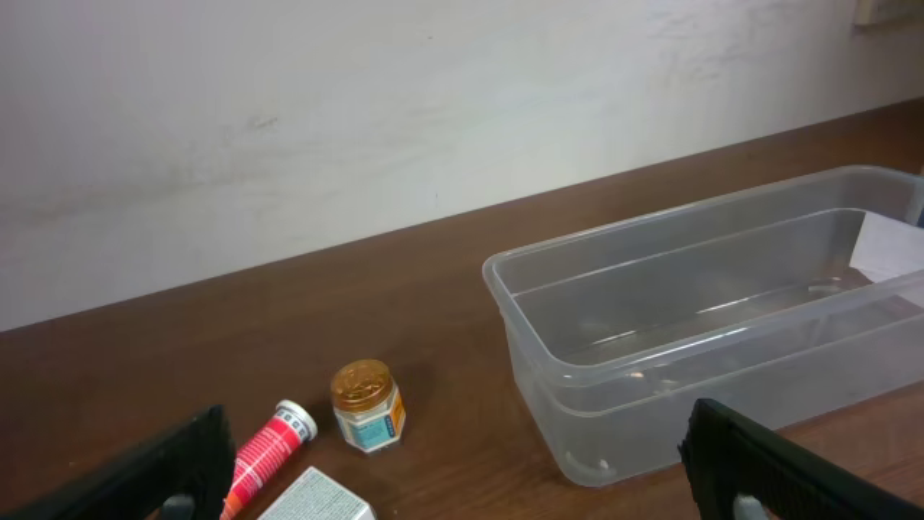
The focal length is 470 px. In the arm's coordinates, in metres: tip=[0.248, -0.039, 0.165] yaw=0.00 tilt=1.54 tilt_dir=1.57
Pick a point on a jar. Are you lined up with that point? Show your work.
Jar: pixel (365, 405)
Going straight down, the gripper lands: below the image
Offset right in the image ≈ -0.079 m
Offset up in the image ≈ 0.148 m
Image right, in the arm's axes = (cos(yaw), sin(yaw)) = (cos(0.00), sin(0.00)) = (1.000, 0.000)
Image up, in the arm's axes = (-sin(yaw), cos(yaw)) = (0.000, 1.000)
Move = offset right × image right + offset up × image up = -0.079 × (1.000, 0.000) + 0.148 × (0.000, 1.000) = (-0.079, 0.148) m
Goal = tip + move = (0.248, -0.039) + (-0.079, 0.148) = (0.169, 0.109) m
Length of the move = √((-0.079)² + 0.148²) = 0.168 m
Lined up (within 0.02 m)? 0.168 ≥ 0.02, so no
